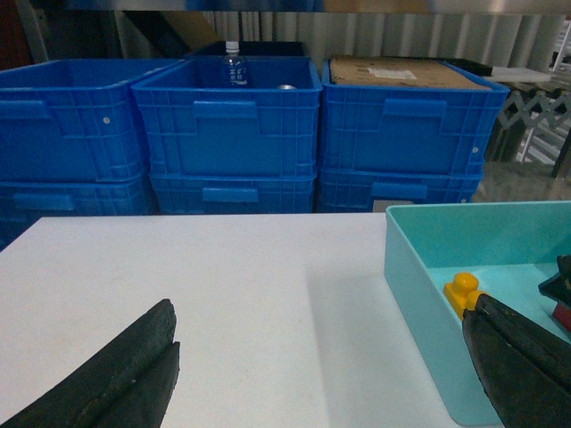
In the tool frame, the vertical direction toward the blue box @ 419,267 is down.
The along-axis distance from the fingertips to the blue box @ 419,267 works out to 21.3 centimeters.
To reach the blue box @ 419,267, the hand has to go right.
